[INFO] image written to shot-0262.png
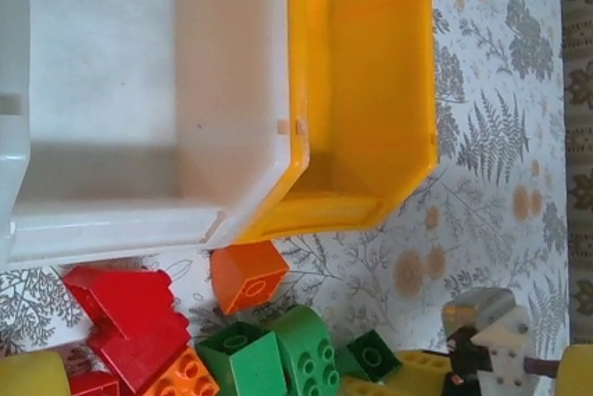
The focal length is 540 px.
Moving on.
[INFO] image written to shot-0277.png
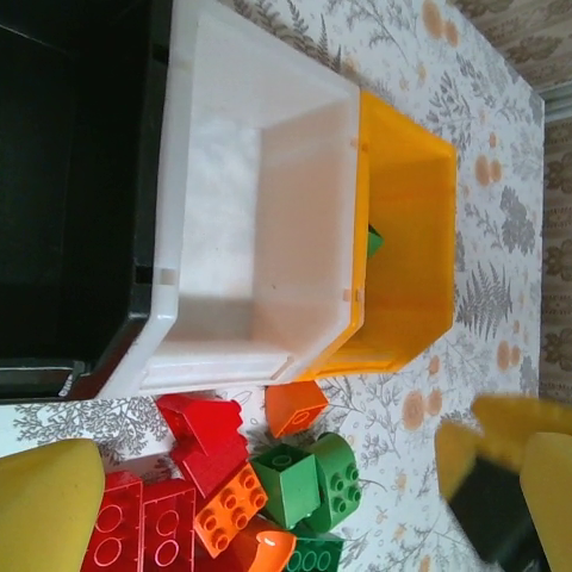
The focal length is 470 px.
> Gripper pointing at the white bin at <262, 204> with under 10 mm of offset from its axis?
No
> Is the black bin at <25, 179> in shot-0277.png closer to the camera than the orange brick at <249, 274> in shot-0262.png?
Yes
